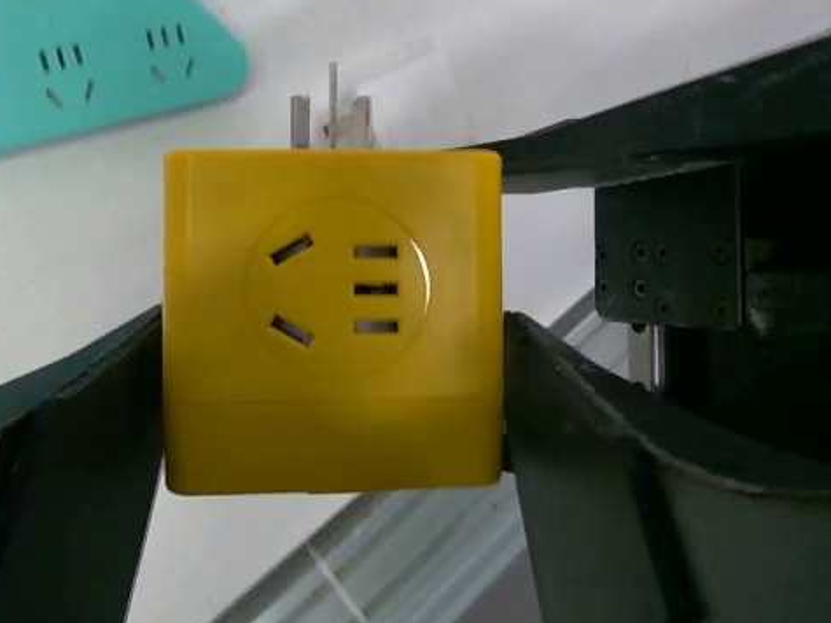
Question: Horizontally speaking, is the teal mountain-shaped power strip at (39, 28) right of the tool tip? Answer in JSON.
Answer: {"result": false}

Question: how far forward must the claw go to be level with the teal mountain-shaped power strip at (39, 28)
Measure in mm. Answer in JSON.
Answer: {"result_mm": 144}

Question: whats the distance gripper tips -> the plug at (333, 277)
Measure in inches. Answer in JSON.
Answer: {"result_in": 1.4}

